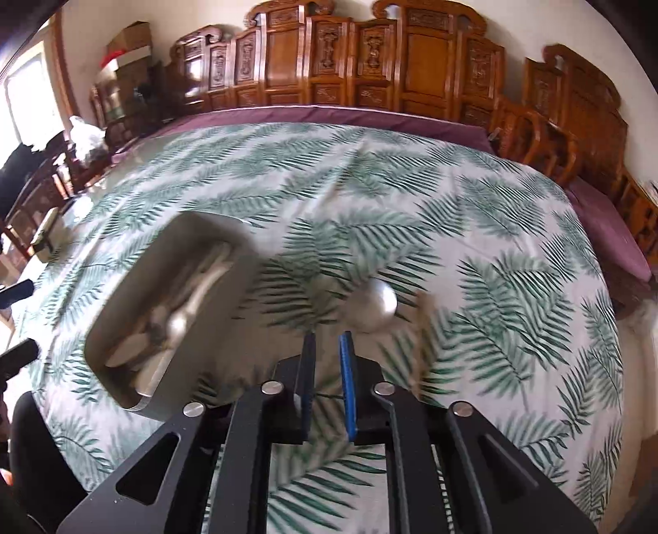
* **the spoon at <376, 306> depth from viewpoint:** 221 mm.
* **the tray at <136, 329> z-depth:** 223 mm.
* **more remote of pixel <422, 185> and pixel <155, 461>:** Pixel <422, 185>.
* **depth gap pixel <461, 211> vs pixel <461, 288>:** 75 mm.
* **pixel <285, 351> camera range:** 212 mm.
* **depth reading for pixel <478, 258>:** 263 mm.
